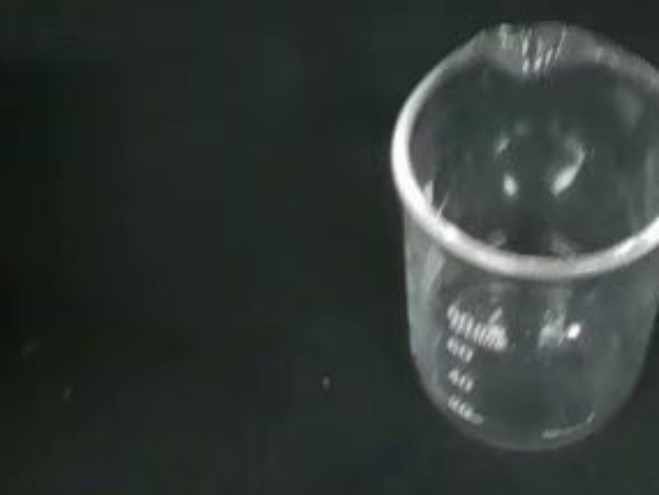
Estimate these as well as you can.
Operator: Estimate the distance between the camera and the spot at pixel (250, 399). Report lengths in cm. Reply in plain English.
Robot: Roughly 30.5 centimetres from the viewpoint.
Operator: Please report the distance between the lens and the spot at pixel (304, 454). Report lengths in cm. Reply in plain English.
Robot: 29.7 centimetres or so.
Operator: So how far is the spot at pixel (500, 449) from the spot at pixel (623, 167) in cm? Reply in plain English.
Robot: Somewhere around 6.8 centimetres.
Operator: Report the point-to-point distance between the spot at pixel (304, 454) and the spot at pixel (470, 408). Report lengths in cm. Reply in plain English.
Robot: Just about 3.8 centimetres.
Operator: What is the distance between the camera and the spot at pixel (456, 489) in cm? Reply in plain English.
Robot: 29.1 centimetres or so.
